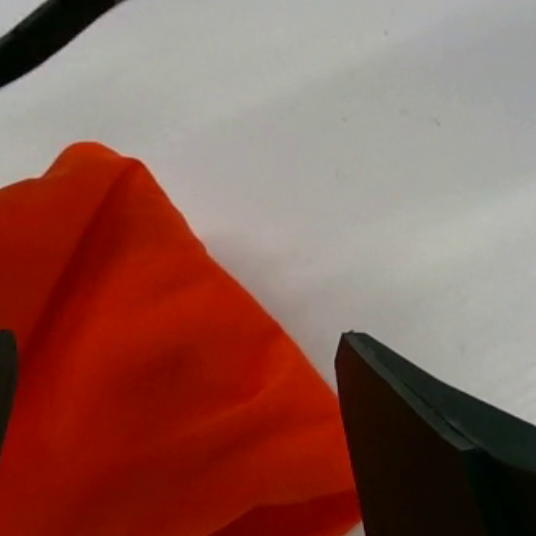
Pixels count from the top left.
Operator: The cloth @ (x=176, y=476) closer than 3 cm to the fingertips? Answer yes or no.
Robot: No
